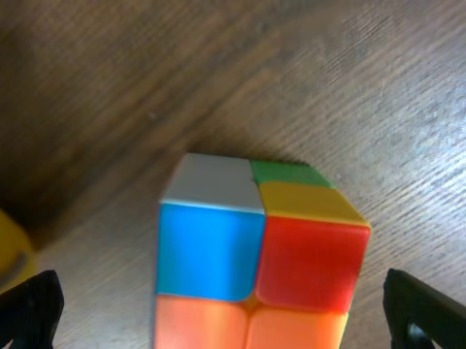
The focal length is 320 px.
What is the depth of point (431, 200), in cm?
12.2
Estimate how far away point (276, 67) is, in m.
0.110
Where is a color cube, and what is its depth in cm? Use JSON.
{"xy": [263, 232], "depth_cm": 7.3}
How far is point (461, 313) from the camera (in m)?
0.068
